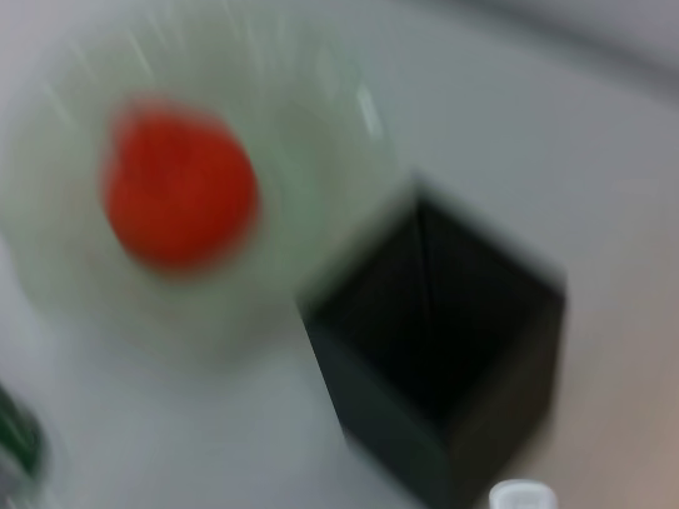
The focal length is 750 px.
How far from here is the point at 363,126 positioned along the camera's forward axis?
43.3 centimetres

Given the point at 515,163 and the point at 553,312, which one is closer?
the point at 553,312

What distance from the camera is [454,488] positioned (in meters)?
0.27

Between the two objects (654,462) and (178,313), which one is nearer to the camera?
(654,462)

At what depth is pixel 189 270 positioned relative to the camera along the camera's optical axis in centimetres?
39.3

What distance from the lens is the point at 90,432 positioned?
0.37 meters

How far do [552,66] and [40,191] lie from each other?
298mm

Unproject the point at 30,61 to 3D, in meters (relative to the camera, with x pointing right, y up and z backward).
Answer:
(-0.204, 0.128, -0.503)

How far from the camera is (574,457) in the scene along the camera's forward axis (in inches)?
13.03

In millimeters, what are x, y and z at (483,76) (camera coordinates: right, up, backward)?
(84, 103, -440)

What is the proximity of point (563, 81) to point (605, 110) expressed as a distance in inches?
1.18

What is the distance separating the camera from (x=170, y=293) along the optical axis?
400 mm

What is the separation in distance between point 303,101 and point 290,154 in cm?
3.7

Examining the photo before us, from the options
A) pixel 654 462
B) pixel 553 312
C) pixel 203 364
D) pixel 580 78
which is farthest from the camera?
pixel 580 78

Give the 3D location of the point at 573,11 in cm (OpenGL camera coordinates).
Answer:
(14.4, 15.0, -46.8)

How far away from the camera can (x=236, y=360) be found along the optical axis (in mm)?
375

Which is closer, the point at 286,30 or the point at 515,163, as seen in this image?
the point at 515,163

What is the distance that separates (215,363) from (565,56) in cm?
26.3

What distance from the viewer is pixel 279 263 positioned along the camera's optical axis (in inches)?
15.73

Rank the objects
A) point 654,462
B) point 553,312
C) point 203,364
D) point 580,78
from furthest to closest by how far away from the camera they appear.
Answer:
point 580,78 > point 203,364 > point 654,462 > point 553,312

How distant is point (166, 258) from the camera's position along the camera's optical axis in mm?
385

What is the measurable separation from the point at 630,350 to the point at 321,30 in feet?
0.86

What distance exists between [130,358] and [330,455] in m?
0.12
